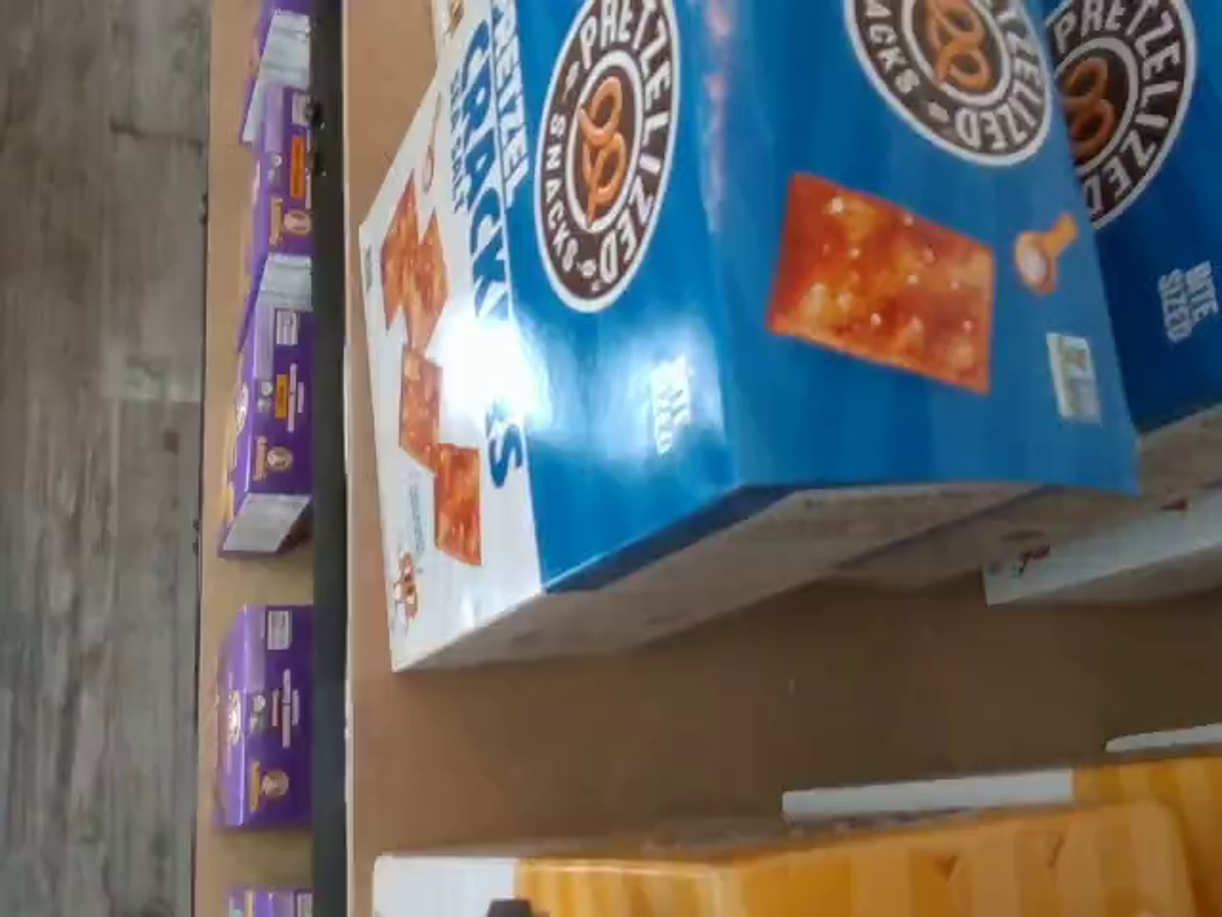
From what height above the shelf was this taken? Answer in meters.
0.338

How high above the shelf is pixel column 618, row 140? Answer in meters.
0.182

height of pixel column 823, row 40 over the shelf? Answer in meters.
0.217

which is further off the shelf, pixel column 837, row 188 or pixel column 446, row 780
pixel column 837, row 188

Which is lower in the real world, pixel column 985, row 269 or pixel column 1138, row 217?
pixel column 1138, row 217

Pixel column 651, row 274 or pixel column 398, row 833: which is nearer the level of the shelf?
pixel column 398, row 833

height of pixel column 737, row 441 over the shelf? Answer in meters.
0.210

